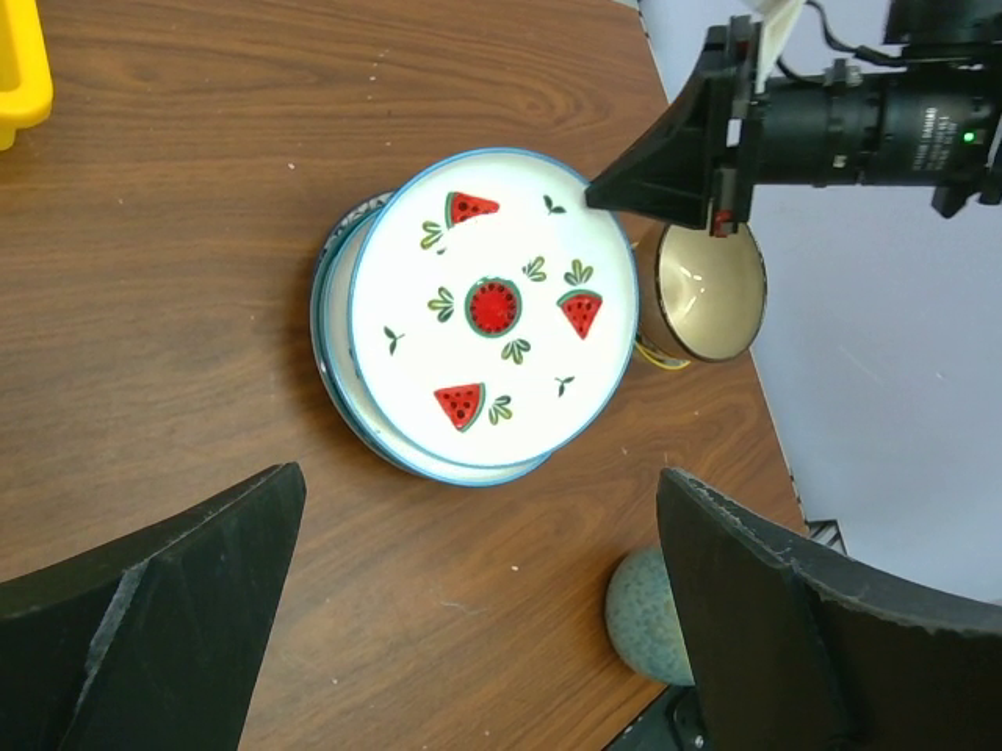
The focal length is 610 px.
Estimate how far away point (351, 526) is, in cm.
38.8
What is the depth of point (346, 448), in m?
0.40
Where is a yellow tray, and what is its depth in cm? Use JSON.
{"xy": [28, 100], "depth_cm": 27.4}
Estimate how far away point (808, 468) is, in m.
0.79
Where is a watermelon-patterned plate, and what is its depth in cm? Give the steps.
Location: (492, 305)
Edges: (493, 149), (493, 467)
Size in pixels = 467 − 149 = 318 px
Real size ≈ 20.1 cm
Distance from the camera = focal length × real size ÷ size in pixels = 610 × 20.1 ÷ 318 = 38.6 cm
